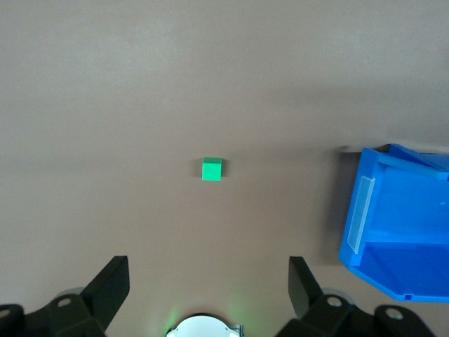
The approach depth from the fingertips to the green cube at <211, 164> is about 341 millimetres.
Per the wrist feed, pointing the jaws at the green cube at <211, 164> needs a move up.
